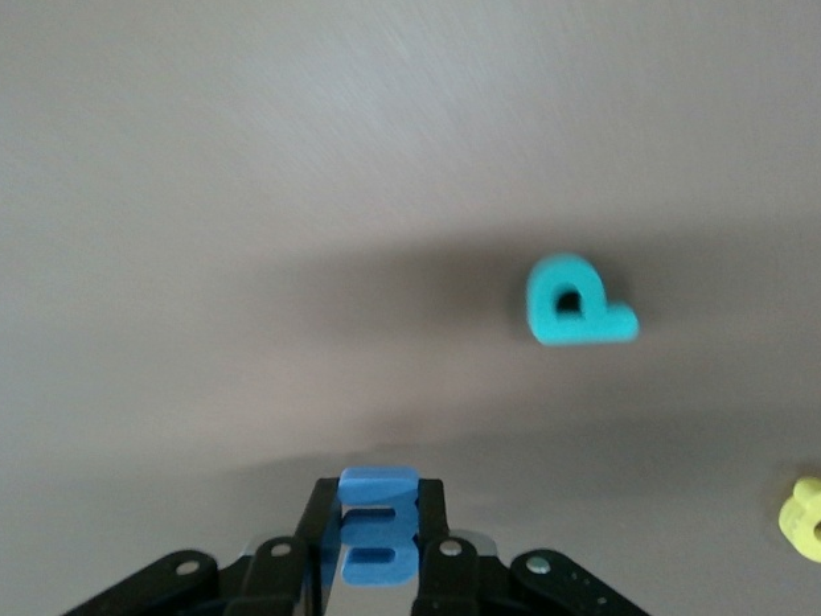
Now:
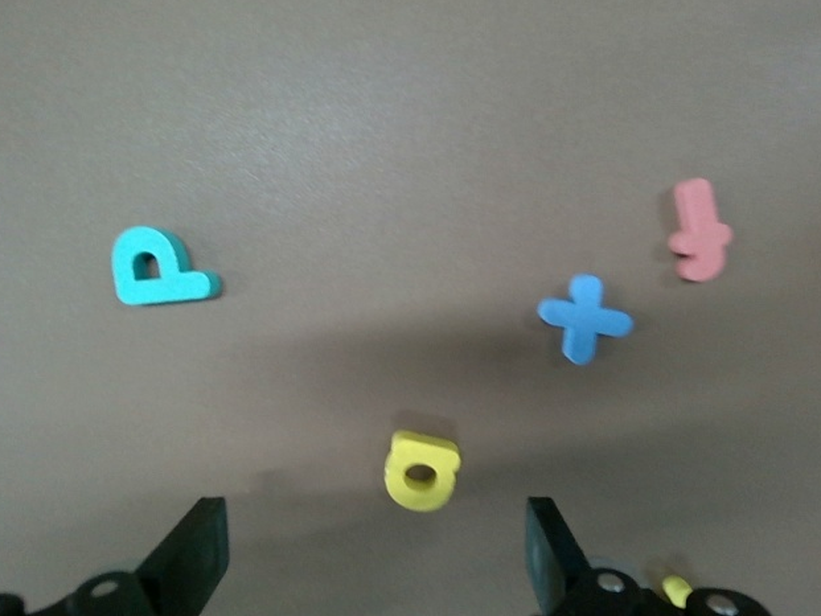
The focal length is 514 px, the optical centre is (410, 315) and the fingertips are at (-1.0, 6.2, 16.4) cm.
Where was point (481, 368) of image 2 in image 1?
out of view
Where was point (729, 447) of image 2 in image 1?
out of view
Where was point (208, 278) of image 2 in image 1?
[636, 318]
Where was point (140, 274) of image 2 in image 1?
[559, 310]
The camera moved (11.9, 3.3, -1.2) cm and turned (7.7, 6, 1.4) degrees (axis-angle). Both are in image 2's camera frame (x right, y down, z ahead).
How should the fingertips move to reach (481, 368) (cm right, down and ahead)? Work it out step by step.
Same point in image 1: out of view, so can't triangulate
Depth by eye ~ 18.1 cm
Right of the camera = (x - centre x) * depth / focal length = (481 - 410) * 18.1 / 514 = 2.5 cm
Down from the camera = (y - centre y) * depth / focal length = (368 - 315) * 18.1 / 514 = 1.9 cm
From the fingertips = (right, down, depth) - fingertips = (2.5, 1.9, 18.1) - (-1.0, 6.2, 16.4) = (3.5, -4.3, 1.7) cm
Would closing now pinch that exact spot? no
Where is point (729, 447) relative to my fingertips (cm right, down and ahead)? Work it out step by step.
Same point in image 1: out of view, so can't triangulate
Depth by eye ~ 18.5 cm
Right of the camera = (x - centre x) * depth / focal length = (729 - 410) * 18.5 / 514 = 11.5 cm
Down from the camera = (y - centre y) * depth / focal length = (447 - 315) * 18.5 / 514 = 4.8 cm
From the fingertips = (right, down, depth) - fingertips = (11.5, 4.8, 18.5) - (-1.0, 6.2, 16.4) = (12.5, -1.4, 2.1) cm
Would closing now pinch that exact spot? no
